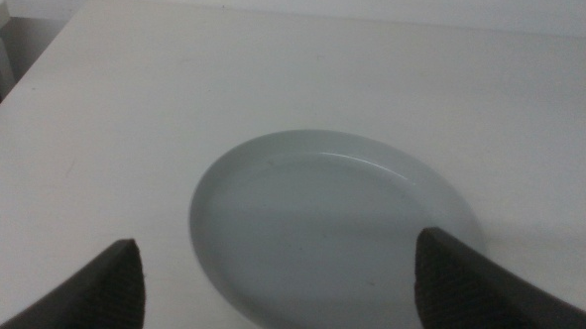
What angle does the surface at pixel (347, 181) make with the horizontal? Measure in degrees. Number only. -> 1
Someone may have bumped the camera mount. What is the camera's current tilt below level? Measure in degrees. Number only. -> 38
